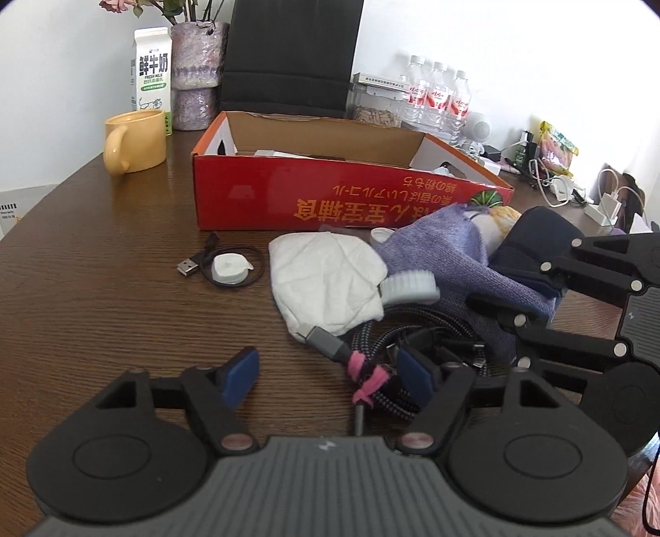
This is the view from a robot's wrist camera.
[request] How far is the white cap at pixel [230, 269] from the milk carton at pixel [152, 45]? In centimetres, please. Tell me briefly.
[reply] Around 51.7 centimeters, point to point.
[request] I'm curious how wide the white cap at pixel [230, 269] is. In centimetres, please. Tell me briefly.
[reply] Somewhere near 3.1 centimeters.
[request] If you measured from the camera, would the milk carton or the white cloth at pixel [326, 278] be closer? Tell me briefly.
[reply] The white cloth is closer.
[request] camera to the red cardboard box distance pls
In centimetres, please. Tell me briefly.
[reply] It's 25.2 centimeters away.
